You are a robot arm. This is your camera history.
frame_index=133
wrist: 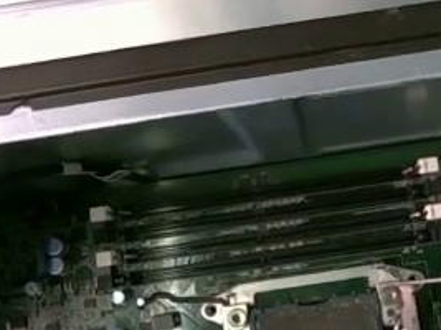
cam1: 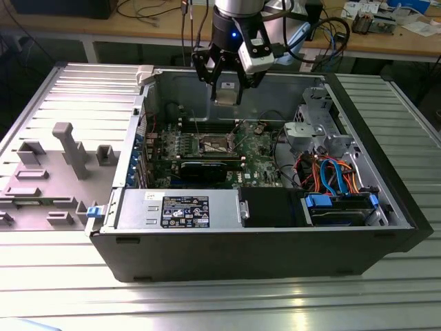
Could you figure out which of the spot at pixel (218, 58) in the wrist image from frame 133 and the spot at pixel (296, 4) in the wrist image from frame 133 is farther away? the spot at pixel (296, 4) in the wrist image from frame 133
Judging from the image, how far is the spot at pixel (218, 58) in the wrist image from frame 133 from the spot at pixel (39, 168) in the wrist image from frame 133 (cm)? 13.5 cm
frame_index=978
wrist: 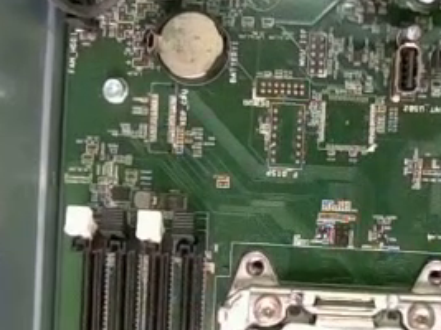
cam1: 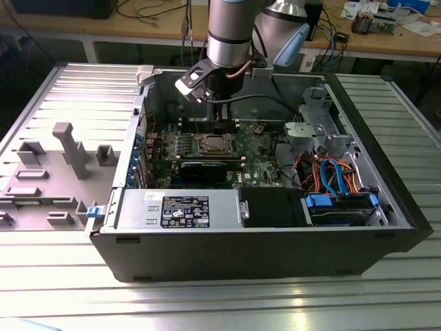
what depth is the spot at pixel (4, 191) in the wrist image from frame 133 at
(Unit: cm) 29.7 cm
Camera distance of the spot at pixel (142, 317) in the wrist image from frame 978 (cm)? 20.7 cm
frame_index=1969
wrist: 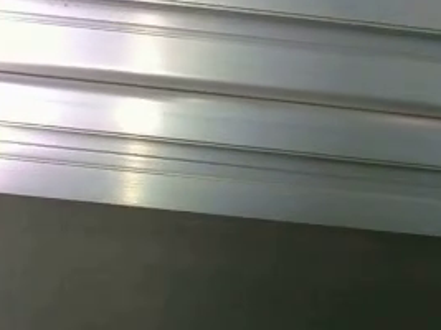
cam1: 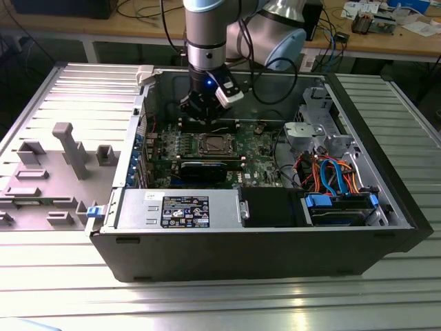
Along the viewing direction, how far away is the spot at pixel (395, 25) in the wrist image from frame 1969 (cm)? 20.4 cm
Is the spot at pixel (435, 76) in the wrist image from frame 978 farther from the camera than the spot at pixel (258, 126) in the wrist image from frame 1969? nope
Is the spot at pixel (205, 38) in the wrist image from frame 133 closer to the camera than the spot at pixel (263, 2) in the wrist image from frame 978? yep
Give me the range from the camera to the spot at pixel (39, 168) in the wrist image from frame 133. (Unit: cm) 27.3 cm
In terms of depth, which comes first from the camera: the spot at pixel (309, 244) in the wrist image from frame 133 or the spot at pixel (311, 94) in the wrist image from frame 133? the spot at pixel (311, 94) in the wrist image from frame 133
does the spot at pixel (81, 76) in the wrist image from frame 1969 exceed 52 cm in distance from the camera nope
